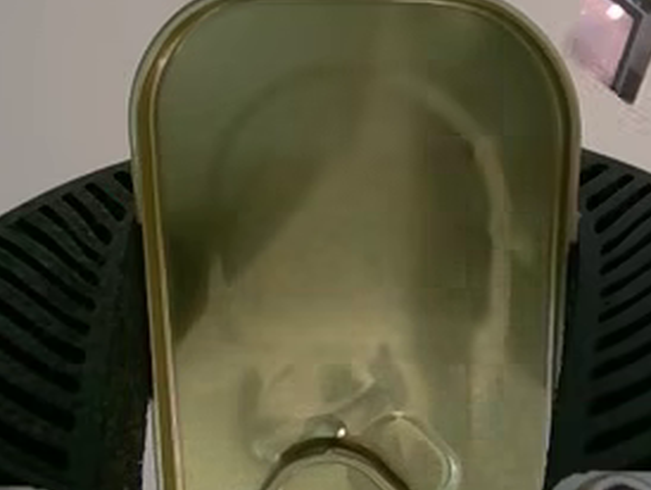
camera depth of point (x=131, y=20): 29.0 cm.
range point (x=338, y=429) to point (x=317, y=469): 0.6 cm.
estimated depth of point (x=317, y=469): 12.6 cm.
point (x=51, y=236) camera distance: 11.5 cm.
viewer distance to point (x=283, y=360): 12.4 cm.
point (x=459, y=398) depth estimate: 12.0 cm.
